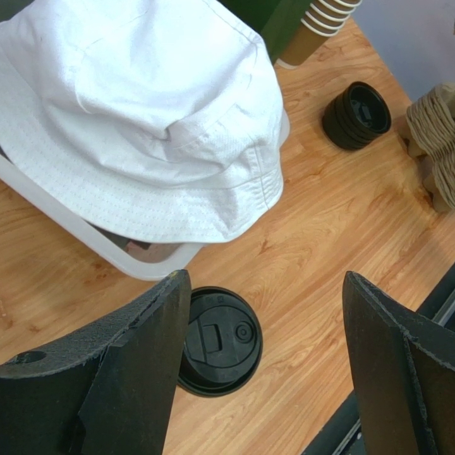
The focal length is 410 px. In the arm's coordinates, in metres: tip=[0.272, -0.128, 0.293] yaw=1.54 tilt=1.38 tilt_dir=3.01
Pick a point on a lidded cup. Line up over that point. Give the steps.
Lidded cup: at (224, 341)
Spot straight below the gripper: (121, 377)
Error right in the picture ≈ 0.058 m
Error up in the picture ≈ 0.020 m
Picture right, in the arm's axes = (cos(yaw), sin(yaw)) = (cos(1.54), sin(1.54)) = (0.031, 1.000)
Picture up, in the arm's axes = (-sin(yaw), cos(yaw)) = (-1.000, 0.031)
Move = error right · picture right + error up · picture up = 0.058 · (0.031, 1.000) + 0.020 · (-1.000, 0.031) = (-0.018, 0.059) m
Goal = tip + move = (0.272, -0.128) + (-0.018, 0.059) = (0.254, -0.069) m
Length of the move = √((-0.018)² + 0.059²) = 0.062 m
Lined up before the move (within 0.02 m)? 0.062 ≥ 0.02, so no
